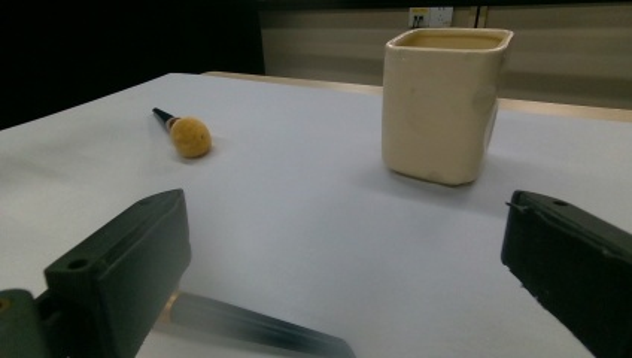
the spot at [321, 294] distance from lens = 7.5 in
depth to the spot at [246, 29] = 54.3 in
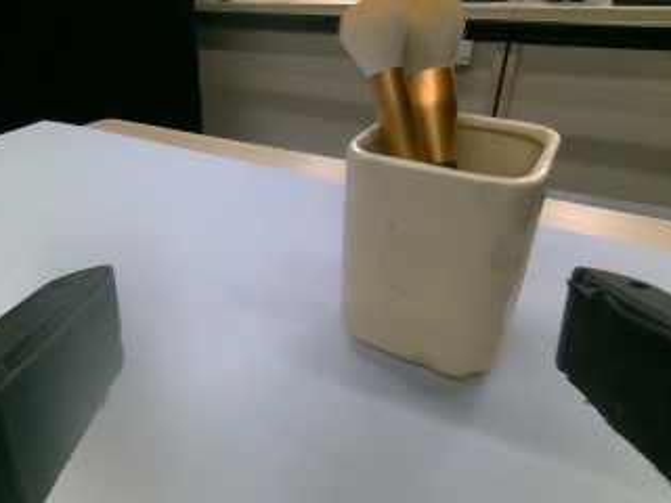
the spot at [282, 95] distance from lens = 63.2 in
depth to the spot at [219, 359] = 9.3 in
